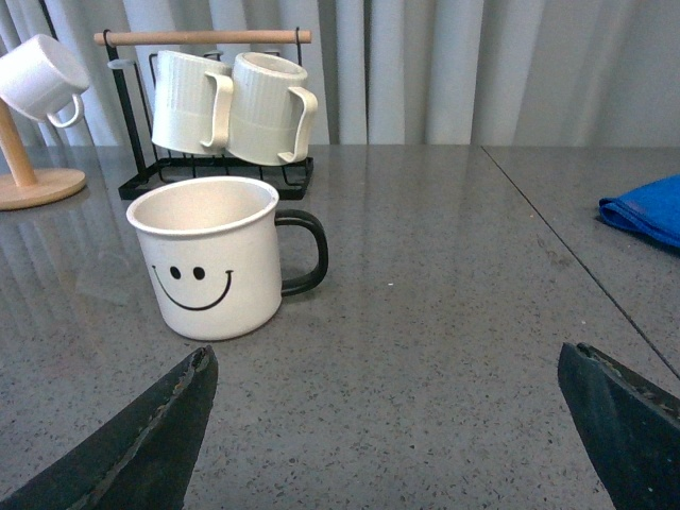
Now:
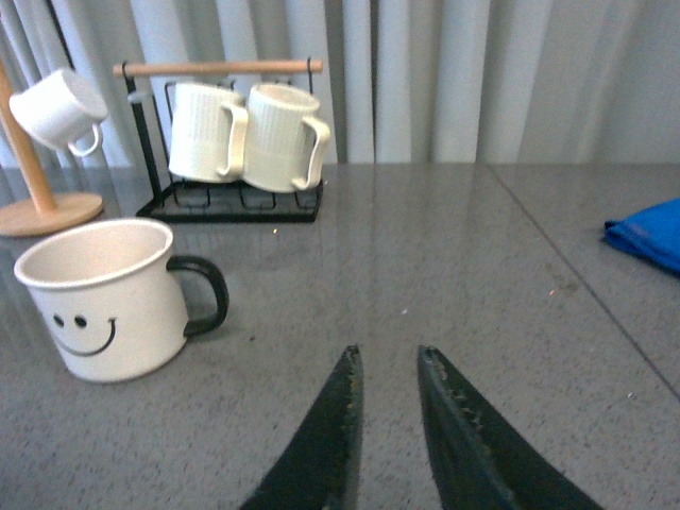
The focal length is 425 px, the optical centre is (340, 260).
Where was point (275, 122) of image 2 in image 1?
[261, 91]
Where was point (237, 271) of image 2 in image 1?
hidden
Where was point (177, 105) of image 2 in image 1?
[161, 73]
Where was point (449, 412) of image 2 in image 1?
on the gripper
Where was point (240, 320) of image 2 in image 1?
hidden
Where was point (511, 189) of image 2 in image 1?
[505, 170]
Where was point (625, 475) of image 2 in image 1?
hidden
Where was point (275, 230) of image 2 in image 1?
hidden
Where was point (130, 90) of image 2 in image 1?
[111, 58]
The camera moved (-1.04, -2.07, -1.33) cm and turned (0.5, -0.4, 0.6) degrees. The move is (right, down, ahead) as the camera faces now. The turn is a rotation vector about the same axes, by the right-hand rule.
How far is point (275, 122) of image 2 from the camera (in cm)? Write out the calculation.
Match in image 1: (261, 91)
Lens distortion: small
Corrected for the turn = (261, 91) rotated by (-0.5, 0.4, -0.6) degrees = (263, 96)
Shift in y = 96 - 122 = -26 px
Pixels from centre = 96 - 260 = -164 px
Depth = (focal length * move down - pixels from centre * move ahead) / shift = (425 * (-2.07) - (-164) * (-1.33)) / (-26) = (-879.75 - 218.12) / (-26) = -1097.87 / (-26) = 42.2 cm
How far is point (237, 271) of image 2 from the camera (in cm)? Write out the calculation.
Match in image 1: hidden, so can't triangulate
Depth ~ 40.7 cm
